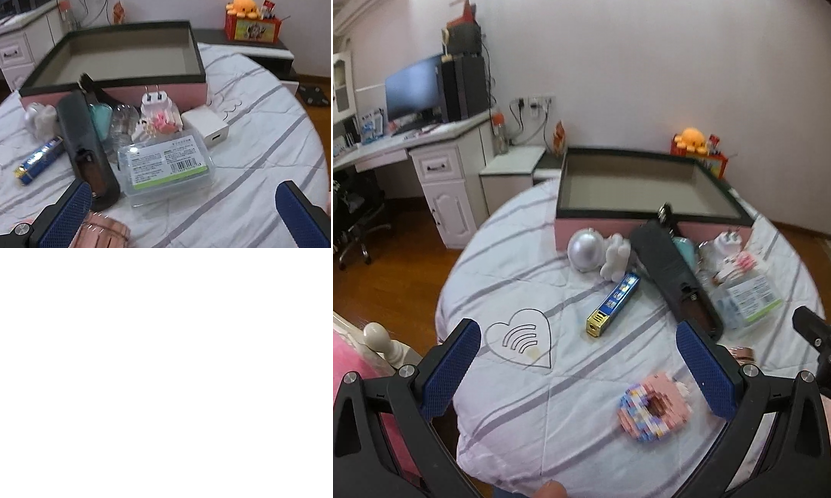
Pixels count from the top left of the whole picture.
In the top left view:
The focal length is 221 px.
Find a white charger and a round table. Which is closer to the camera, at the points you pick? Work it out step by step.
White charger: pixel (209, 128), depth ~ 26.1 cm
Round table: pixel (240, 233), depth ~ 18.1 cm
Depths: 18.1 < 26.1
Closer to the camera: round table
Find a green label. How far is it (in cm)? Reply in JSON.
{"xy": [167, 169], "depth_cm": 20.5}
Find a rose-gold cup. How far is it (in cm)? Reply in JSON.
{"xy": [99, 247], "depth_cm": 14.2}
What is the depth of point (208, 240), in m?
0.178
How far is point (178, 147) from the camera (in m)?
0.223
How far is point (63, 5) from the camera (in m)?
1.155
